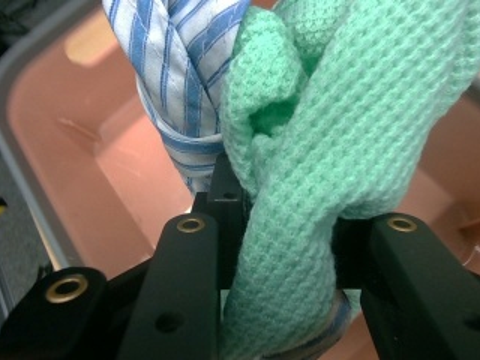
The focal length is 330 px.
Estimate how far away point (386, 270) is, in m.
0.07
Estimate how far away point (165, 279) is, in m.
0.06
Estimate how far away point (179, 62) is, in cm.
8.7
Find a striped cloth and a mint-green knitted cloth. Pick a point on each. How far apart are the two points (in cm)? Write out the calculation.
Striped cloth: pixel (176, 33), depth: about 8.5 cm
Mint-green knitted cloth: pixel (353, 69), depth: about 6.7 cm
Offset across the image: about 4.4 cm
Depth offset = 8.5 - 6.7 = 1.8 cm
Distance = sqrt(offset across the image^2 + depth offset^2) = sqrt(4.4^2 + 1.8^2) = 4.8 cm
